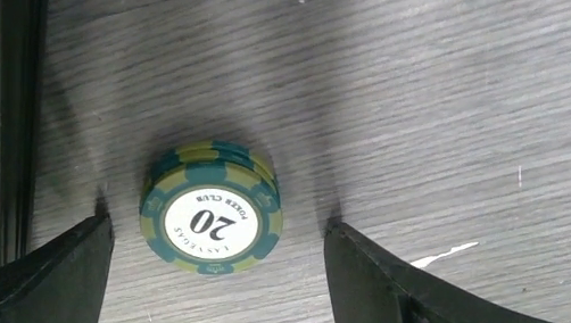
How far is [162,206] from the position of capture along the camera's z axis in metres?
0.130

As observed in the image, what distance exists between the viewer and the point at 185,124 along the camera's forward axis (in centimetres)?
12.8

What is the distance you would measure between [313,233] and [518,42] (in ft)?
0.244

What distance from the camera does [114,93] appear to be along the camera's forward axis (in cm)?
12.1

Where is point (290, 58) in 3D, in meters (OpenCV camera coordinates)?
(0.001, -0.025, 0.121)

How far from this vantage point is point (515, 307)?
18.1 cm

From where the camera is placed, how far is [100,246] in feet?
0.428

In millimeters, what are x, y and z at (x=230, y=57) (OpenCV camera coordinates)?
(-14, -25, 119)

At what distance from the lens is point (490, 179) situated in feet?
0.483

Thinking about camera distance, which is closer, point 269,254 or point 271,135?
point 271,135

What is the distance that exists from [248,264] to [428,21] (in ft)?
0.265

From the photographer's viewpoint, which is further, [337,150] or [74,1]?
[337,150]

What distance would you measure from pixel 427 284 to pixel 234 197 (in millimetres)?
54

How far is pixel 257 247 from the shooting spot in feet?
0.463

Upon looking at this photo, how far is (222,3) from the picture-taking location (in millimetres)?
112

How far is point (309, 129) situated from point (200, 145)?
0.096 feet

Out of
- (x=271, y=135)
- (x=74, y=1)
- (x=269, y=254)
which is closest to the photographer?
(x=74, y=1)

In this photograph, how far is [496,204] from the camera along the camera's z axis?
153 millimetres

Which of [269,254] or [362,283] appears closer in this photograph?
[362,283]

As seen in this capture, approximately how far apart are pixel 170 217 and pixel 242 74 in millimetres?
44

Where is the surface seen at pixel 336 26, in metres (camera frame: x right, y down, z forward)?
(0.011, -0.031, 0.118)

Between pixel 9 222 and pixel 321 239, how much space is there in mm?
90

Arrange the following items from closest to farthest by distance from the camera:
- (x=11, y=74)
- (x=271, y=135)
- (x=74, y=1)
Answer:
1. (x=11, y=74)
2. (x=74, y=1)
3. (x=271, y=135)
